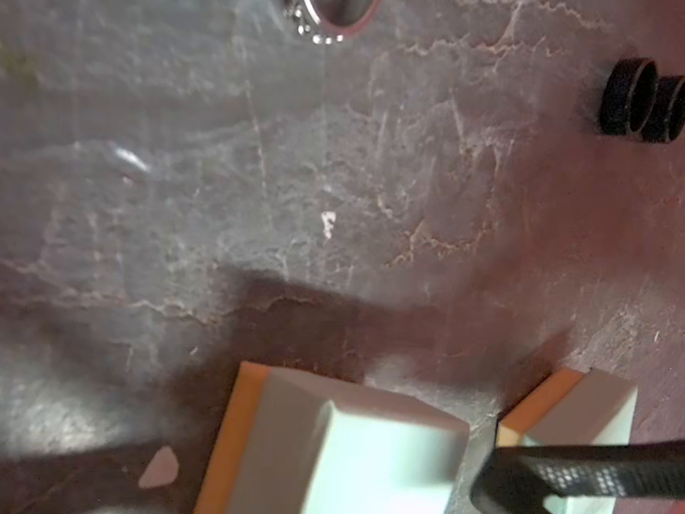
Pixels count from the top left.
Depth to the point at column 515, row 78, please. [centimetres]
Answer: 16.0 cm, roughly.
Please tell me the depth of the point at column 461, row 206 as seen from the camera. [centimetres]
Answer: Somewhere near 15.5 cm.
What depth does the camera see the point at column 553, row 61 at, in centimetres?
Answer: Depth: 17.4 cm.
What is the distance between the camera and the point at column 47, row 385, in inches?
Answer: The depth is 2.9 in.
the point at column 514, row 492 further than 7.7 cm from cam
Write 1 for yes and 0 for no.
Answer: 1
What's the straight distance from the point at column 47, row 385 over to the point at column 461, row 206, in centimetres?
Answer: About 11.6 cm, straight-line.
